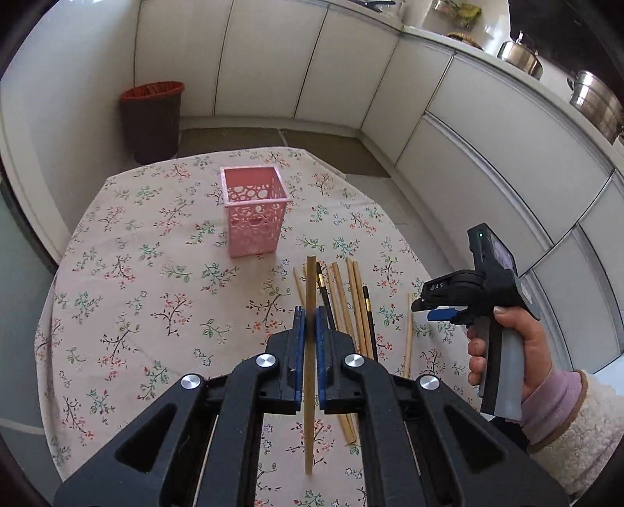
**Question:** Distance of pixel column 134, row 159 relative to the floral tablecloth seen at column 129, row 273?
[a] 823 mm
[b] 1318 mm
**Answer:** [a] 823 mm

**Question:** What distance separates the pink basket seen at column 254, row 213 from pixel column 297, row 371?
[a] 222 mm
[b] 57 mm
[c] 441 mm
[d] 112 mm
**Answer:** [a] 222 mm

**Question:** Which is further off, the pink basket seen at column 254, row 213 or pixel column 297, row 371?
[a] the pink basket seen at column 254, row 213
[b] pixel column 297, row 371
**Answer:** [a] the pink basket seen at column 254, row 213

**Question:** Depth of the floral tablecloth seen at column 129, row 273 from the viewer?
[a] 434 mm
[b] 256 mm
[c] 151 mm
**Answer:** [b] 256 mm

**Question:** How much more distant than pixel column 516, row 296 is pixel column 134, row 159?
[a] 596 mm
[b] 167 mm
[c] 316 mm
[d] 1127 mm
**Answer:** [a] 596 mm

